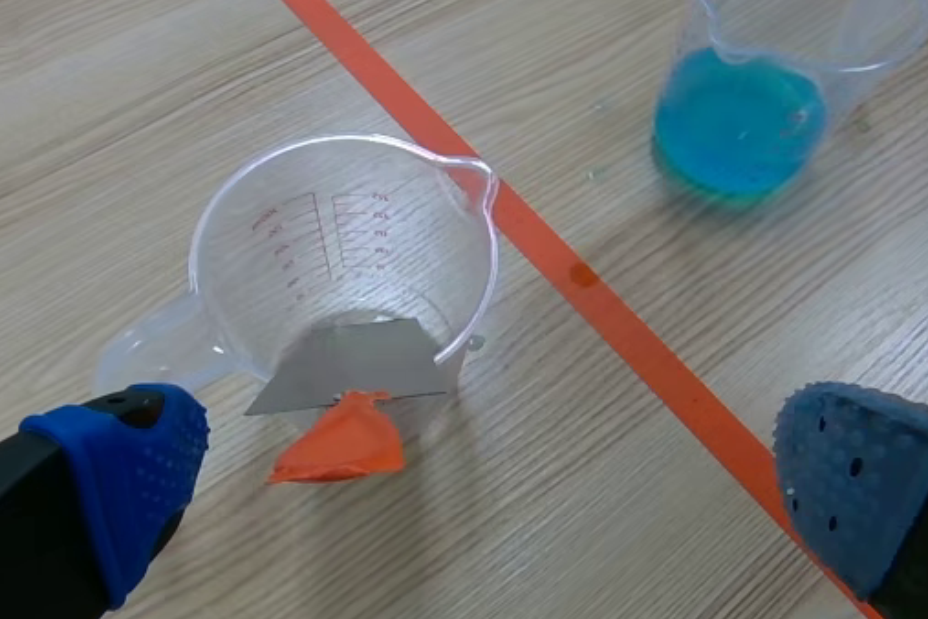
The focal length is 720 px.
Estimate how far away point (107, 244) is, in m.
0.319
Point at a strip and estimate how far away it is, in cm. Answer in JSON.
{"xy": [674, 383], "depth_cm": 29.9}
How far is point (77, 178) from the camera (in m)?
0.335
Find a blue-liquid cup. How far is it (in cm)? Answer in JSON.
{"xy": [804, 17], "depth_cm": 32.6}
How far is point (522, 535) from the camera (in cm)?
27.0
